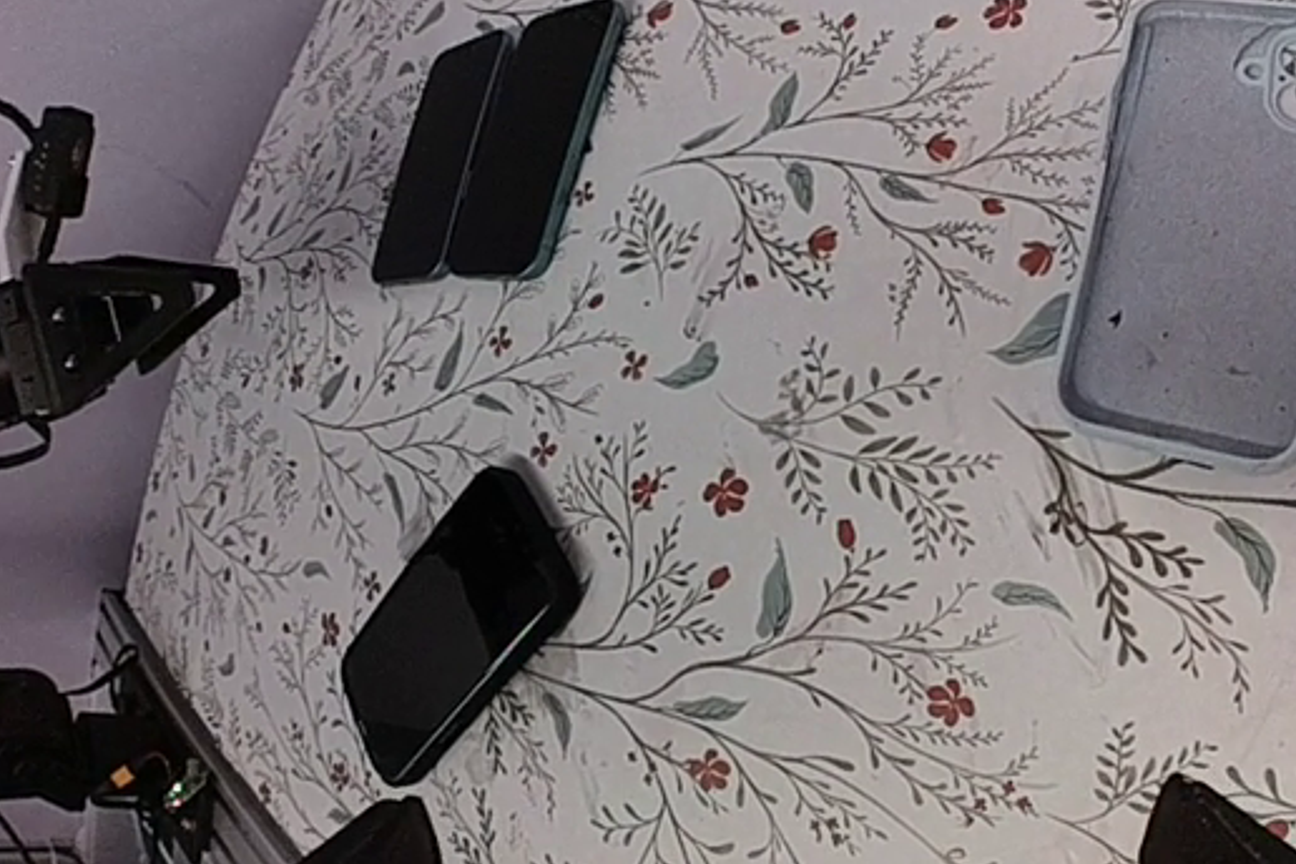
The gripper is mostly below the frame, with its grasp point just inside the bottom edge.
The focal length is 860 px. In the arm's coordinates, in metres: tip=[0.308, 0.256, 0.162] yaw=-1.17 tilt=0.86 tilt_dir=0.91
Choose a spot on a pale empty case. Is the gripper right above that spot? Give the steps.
Pale empty case: at (1214, 234)
Where the gripper would land: (1056, 733)
Gap right in the image ≈ 0.064 m
Gap up in the image ≈ 0.137 m
Image right, in the arm's axes = (cos(yaw), sin(yaw)) = (cos(-1.17), sin(-1.17)) = (0.390, -0.921)
Image up, in the arm's axes = (-sin(yaw), cos(yaw)) = (0.921, 0.390)
Move = gap right × image right + gap up × image up = 0.064 × (0.390, -0.921) + 0.137 × (0.921, 0.390) = (0.151, -0.006) m
Goal = tip + move = (0.308, 0.256) + (0.151, -0.006) = (0.459, 0.250) m
Length of the move = √(0.151² + (-0.006)²) = 0.151 m
Lined up (within 0.02 m)? 0.151 ≥ 0.02, so no
